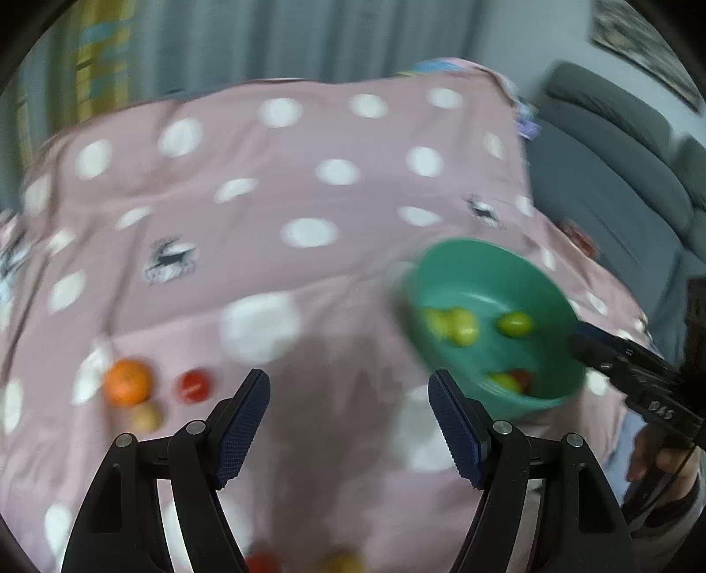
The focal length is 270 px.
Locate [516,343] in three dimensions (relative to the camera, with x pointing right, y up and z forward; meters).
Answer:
(0.203, -0.052, 0.287)

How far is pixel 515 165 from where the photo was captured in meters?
0.543

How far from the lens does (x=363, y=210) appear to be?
0.433 metres

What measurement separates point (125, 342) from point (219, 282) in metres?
0.130

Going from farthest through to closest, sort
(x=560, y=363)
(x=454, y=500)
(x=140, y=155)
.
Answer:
(x=140, y=155) > (x=560, y=363) > (x=454, y=500)

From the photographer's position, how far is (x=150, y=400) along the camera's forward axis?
17.8 centimetres

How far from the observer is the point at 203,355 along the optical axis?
0.721 ft

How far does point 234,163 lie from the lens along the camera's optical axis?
0.428 meters

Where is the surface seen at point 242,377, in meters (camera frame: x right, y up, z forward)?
(-0.096, -0.069, 0.222)

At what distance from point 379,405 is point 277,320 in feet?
0.397

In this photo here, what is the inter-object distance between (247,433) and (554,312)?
0.334m

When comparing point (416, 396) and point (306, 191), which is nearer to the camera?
point (416, 396)

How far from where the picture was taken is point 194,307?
0.252 meters

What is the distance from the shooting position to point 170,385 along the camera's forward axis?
7.84 inches

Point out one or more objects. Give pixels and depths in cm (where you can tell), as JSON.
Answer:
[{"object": "bowl", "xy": [477, 273], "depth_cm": 30.7}, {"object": "pale fruit", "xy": [148, 417], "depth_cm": 15.7}, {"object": "red tomato", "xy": [194, 386], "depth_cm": 18.6}, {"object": "red fruit", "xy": [260, 562]}, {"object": "grey sofa", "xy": [618, 176]}]

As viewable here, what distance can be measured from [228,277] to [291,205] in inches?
6.95

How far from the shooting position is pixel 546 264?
46.9 cm

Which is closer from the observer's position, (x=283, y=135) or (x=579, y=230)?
(x=283, y=135)
